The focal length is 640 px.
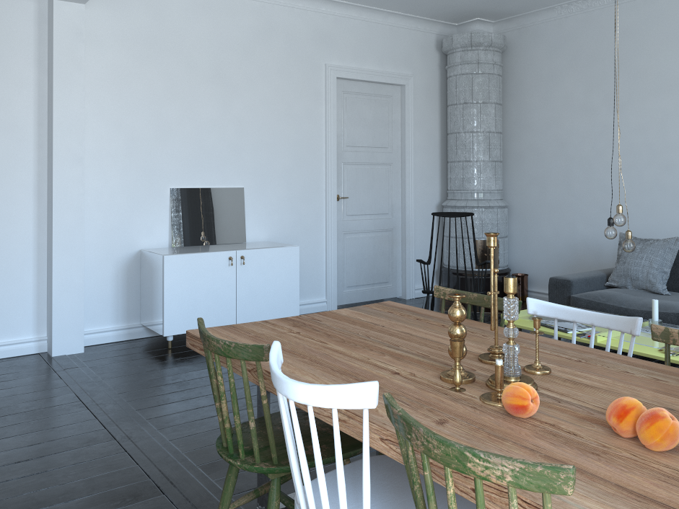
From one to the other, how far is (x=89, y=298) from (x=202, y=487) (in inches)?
110

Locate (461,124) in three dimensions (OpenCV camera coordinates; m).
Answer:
(1.32, -1.41, 6.77)

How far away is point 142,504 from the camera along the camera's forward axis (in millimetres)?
2696

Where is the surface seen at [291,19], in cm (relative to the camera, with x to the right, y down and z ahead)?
(-47, -226, 592)

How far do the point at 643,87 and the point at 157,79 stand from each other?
4378 mm

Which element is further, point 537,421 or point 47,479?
point 47,479

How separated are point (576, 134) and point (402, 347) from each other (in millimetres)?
4867

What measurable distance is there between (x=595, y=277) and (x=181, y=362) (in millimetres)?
3428

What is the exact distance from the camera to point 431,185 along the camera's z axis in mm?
7163

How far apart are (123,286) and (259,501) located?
310cm

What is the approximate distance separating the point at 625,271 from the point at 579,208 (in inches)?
49.2

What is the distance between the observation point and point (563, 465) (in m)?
1.08

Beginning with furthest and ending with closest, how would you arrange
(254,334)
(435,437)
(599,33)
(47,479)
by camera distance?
(599,33) → (47,479) → (254,334) → (435,437)

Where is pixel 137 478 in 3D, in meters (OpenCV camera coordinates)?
(-0.88, 0.96, 2.92)

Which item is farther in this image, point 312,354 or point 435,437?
point 312,354

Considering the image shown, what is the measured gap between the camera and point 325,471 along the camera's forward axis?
2.97 m

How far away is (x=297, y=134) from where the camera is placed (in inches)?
240

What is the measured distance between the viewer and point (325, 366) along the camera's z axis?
2024 mm

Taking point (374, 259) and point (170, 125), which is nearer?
point (170, 125)

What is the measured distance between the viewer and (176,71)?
5333 mm

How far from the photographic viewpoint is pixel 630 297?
5010 millimetres

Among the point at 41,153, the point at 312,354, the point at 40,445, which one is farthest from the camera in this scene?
the point at 41,153

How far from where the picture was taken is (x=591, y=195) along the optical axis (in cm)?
627
